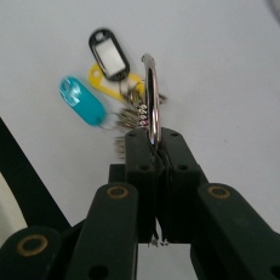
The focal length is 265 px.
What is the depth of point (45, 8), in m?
0.224
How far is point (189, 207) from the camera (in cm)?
7.9
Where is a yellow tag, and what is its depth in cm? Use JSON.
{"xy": [98, 78], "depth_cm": 21.1}
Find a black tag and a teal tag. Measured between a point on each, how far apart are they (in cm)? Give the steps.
Black tag: pixel (109, 47), depth: about 20.7 cm
Teal tag: pixel (81, 101), depth: about 21.0 cm
Gap in the image plane: about 4.7 cm
Depth gap = 21.0 - 20.7 = 0.3 cm
Total distance = sqrt(gap in the image plane^2 + depth gap^2) = sqrt(4.7^2 + 0.3^2) = 4.7 cm
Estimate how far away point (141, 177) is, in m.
0.080
